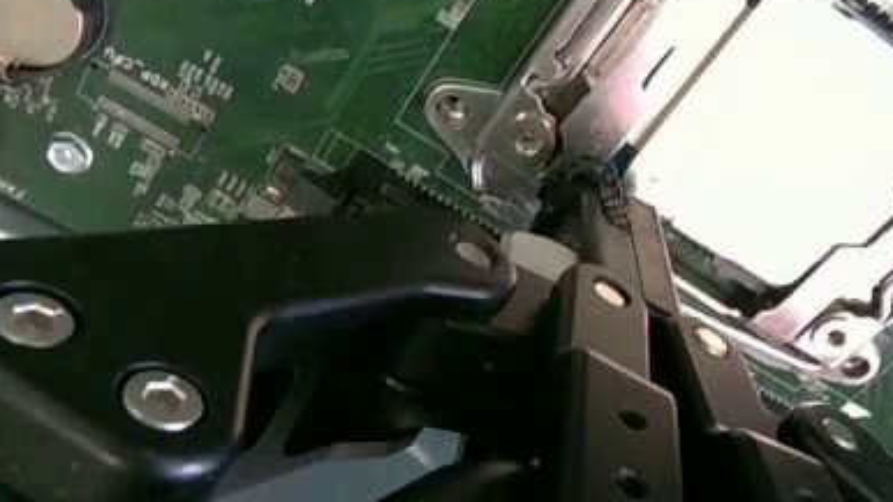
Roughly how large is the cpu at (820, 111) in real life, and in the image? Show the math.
Real span: about 4.4 cm
Edge pixels: (715, 252), (878, 35)
Span in pixels = sqrt((878 - 715)^2 + (252 - 35)^2) = 271 px
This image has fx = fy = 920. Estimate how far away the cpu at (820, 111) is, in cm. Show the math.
Distance = focal length * real span / span in pixels = 920 * 4.4 / 271 = 14.9 cm
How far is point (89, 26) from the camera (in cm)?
14.7
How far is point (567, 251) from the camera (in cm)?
14.1
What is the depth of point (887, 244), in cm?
16.2
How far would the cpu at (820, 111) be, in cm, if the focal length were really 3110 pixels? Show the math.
Distance = focal length * real span / span in pixels = 3110 * 4.4 / 271 = 50.5 cm
